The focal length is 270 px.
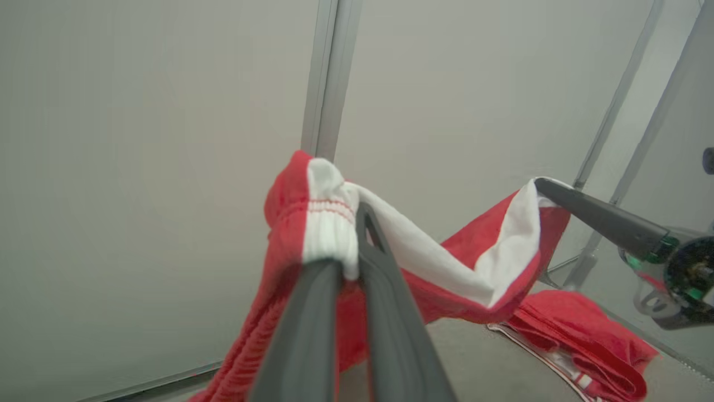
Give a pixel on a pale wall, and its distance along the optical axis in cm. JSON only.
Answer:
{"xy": [139, 139], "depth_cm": 34.6}

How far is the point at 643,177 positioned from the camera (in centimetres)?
114.8

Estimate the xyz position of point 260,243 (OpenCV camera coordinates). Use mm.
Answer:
(-173, 89, 490)

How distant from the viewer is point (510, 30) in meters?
0.57

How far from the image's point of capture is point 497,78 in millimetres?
605

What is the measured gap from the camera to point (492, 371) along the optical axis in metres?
0.34

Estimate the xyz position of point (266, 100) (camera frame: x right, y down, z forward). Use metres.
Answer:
(-0.132, -0.136, 0.398)

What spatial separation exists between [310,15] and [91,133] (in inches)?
12.57

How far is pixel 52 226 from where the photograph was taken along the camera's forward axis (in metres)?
0.34

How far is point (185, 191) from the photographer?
1.305ft

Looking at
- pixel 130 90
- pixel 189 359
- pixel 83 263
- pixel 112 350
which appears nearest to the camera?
pixel 130 90

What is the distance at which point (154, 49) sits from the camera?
0.32 m

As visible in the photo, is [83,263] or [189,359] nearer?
[83,263]

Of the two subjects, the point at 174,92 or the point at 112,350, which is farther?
the point at 112,350

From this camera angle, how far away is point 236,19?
1.123 ft

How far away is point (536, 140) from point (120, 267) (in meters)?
0.98

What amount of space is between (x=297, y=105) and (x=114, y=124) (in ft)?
0.77

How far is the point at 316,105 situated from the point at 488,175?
0.52m
